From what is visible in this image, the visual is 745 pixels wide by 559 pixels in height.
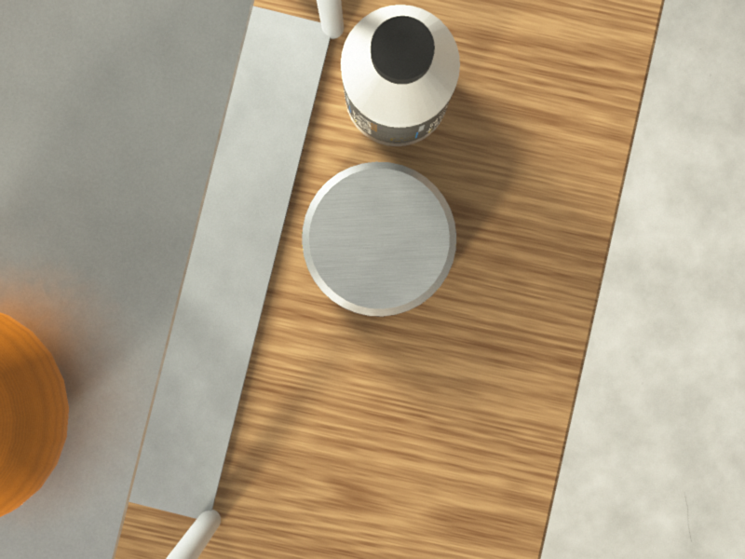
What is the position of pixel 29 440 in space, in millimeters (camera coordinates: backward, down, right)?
(-343, 44, -94)

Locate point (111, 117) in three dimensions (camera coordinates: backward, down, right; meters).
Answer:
(-0.392, -0.051, -0.082)

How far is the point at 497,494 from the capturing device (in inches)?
28.15

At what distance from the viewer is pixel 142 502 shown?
2.328 feet

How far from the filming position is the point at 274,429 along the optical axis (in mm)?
715

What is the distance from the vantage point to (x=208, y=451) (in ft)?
2.329

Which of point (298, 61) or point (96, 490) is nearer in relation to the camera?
point (96, 490)

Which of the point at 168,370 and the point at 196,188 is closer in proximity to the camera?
the point at 196,188

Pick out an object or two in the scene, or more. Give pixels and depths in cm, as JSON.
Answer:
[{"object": "bottle", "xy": [399, 74], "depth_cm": 57.9}]

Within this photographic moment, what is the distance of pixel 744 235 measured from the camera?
154.3 cm

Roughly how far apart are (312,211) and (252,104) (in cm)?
7.8

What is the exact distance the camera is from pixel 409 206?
0.682 m

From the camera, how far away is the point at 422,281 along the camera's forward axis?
68.1 cm

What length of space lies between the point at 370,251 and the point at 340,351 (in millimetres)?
69

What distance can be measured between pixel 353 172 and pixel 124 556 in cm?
25.6

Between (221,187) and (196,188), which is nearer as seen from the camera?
(196,188)

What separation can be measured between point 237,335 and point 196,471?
0.265ft

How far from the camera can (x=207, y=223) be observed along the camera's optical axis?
71.1cm
